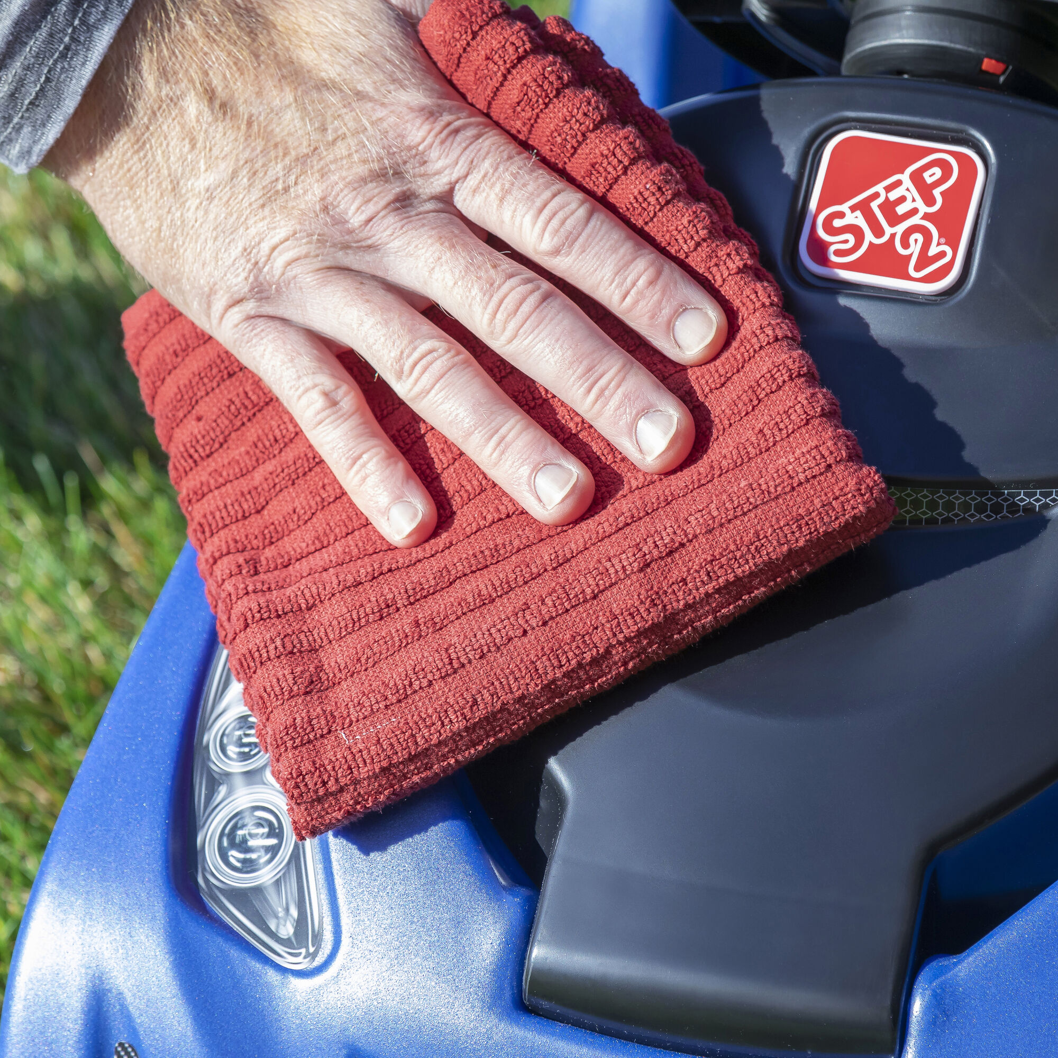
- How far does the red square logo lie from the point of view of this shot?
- 49.3 centimeters
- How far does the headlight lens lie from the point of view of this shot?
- 48.8 centimeters
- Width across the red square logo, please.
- 5.0 centimeters
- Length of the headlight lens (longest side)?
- 10.1 centimeters
